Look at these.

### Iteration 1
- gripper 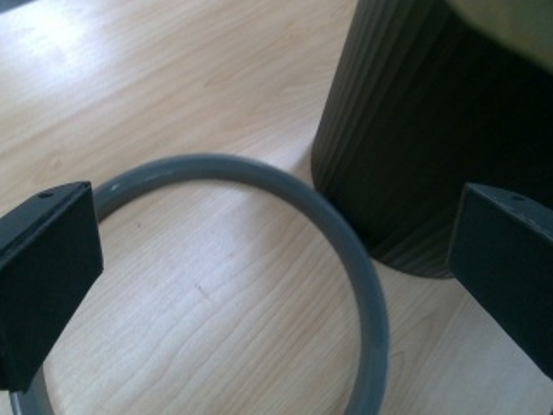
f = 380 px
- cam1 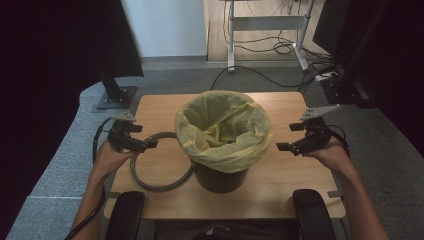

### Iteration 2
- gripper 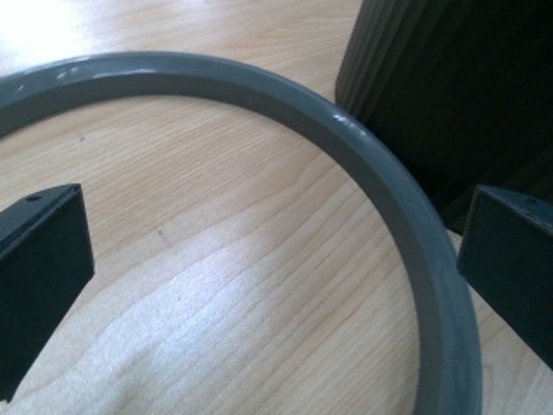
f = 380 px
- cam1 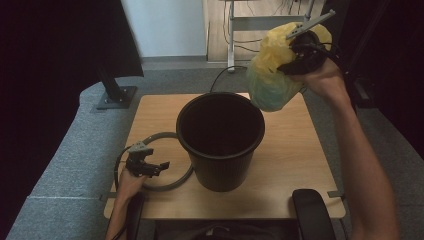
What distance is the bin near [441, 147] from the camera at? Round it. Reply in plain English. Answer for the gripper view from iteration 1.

The depth is 19 centimetres.

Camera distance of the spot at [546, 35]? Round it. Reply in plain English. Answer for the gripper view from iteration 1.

The camera is 14 centimetres from the spot at [546, 35].

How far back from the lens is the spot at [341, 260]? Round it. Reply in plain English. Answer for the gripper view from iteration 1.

31 centimetres.

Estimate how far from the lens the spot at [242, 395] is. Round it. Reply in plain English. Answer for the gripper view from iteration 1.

Depth: 25 centimetres.

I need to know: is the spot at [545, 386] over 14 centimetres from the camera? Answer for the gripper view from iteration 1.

Yes

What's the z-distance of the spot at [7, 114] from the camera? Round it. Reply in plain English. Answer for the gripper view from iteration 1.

Roughly 32 centimetres from the viewpoint.

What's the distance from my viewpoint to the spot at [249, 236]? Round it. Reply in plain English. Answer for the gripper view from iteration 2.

18 centimetres.

